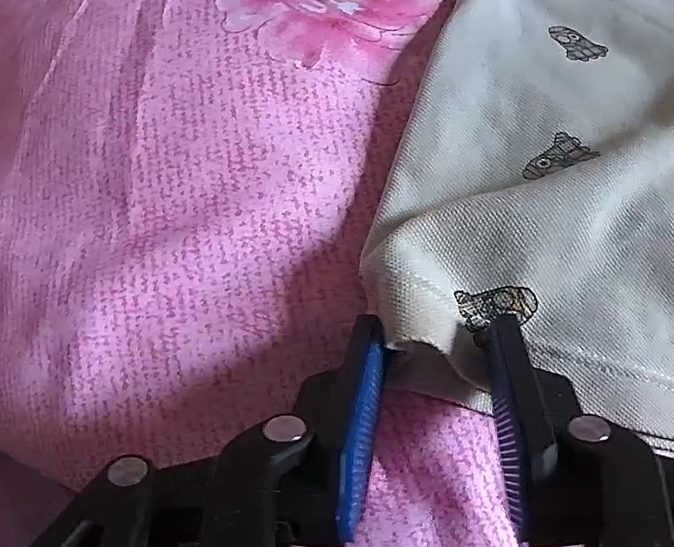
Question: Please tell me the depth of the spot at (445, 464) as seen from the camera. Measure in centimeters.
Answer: 11.5

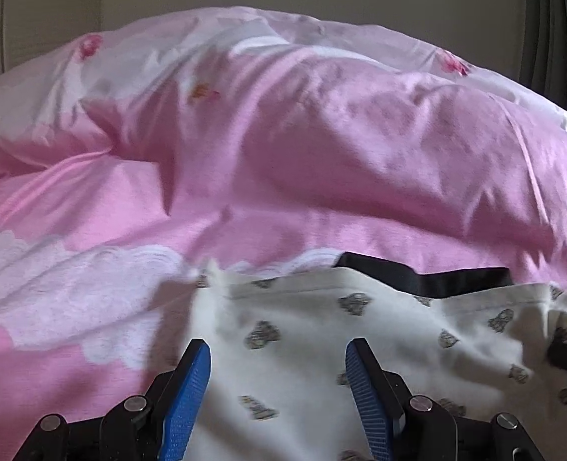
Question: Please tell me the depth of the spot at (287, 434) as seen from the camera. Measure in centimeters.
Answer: 14.5

